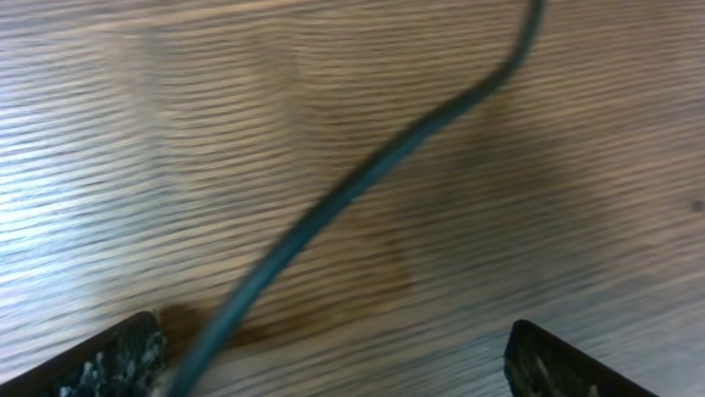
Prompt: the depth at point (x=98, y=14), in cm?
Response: About 9.5 cm

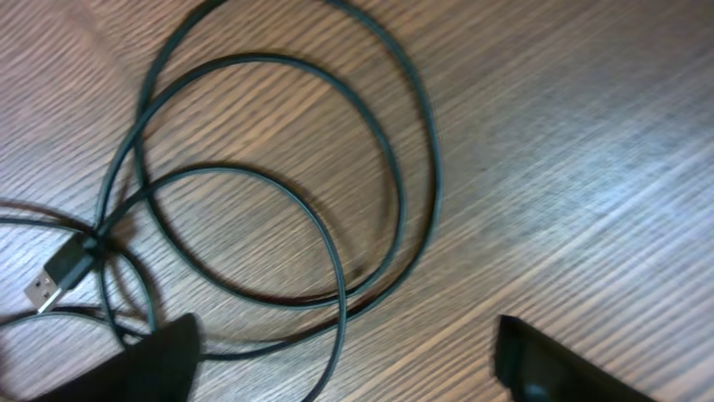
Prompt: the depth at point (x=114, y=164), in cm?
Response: About 14.5 cm

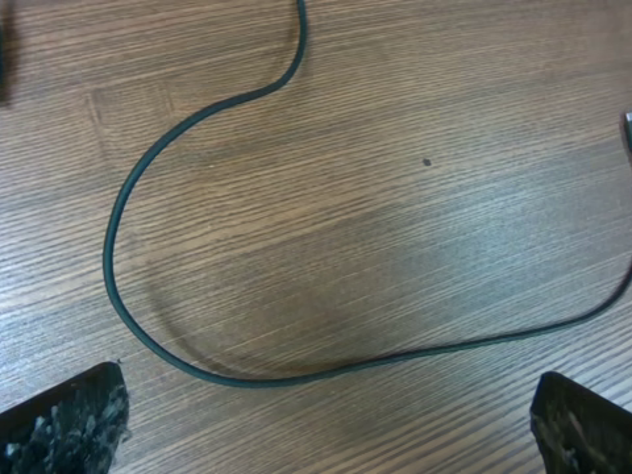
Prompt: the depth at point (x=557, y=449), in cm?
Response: About 8.3 cm

